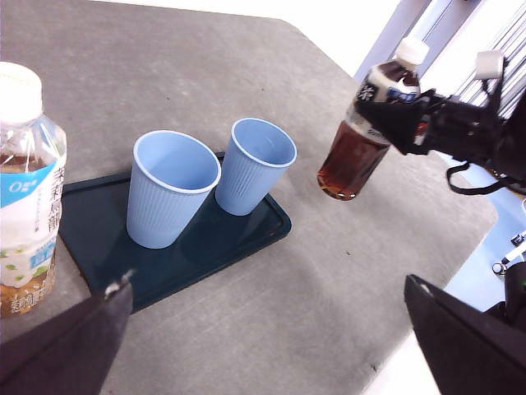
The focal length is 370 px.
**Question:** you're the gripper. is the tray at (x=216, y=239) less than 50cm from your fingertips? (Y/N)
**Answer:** Y

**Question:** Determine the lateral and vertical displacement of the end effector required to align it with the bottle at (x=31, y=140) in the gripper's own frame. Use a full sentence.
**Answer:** In the gripper's frame, pointing the fingers straight at the bottle at (x=31, y=140) calls for a shift of 13.4cm to the left and 2.8cm up.

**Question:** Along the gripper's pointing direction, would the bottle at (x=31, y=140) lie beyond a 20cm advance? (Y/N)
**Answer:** N

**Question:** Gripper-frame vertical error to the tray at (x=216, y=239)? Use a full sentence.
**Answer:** In the end effector's frame, the vertical correction needed to align with the tray at (x=216, y=239) is 13.6cm down.

